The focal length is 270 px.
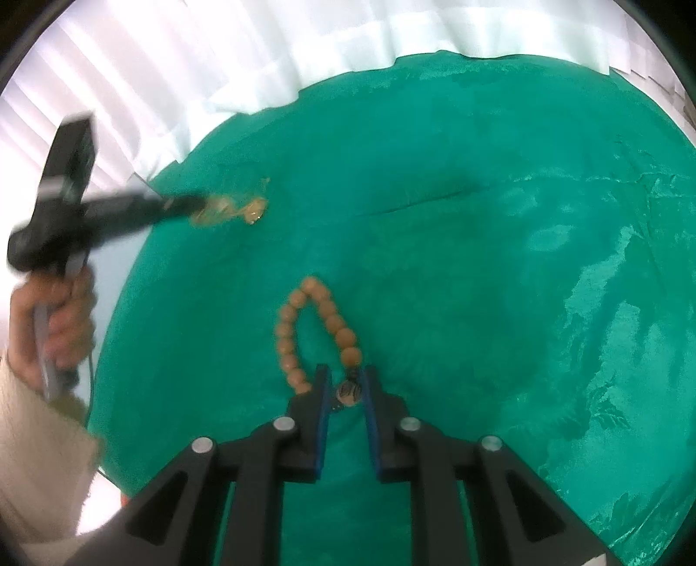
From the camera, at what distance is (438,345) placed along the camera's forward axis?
113 mm

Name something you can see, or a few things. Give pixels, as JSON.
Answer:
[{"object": "wooden bead bracelet", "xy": [300, 331]}, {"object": "cream sleeve", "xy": [35, 457]}]

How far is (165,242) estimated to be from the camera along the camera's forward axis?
1.014 ft

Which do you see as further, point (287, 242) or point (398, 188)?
point (287, 242)

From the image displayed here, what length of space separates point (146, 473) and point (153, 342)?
0.433 feet

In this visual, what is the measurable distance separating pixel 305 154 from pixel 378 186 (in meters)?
0.11

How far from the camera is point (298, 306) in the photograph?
15.7 cm

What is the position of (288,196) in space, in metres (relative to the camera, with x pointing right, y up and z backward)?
(-0.048, 0.089, -0.217)

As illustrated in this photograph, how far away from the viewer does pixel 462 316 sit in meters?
0.11

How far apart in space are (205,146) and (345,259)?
52.6cm

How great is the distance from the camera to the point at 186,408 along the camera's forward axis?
0.16m

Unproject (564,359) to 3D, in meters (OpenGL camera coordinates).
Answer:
(0.094, -0.026, -0.084)

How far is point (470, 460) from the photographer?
2.43 inches

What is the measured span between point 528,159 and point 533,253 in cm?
8.1

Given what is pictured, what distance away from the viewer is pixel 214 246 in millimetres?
238

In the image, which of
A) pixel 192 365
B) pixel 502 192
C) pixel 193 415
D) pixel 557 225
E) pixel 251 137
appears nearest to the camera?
pixel 557 225

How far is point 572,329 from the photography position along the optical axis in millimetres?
87

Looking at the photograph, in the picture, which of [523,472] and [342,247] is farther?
[342,247]
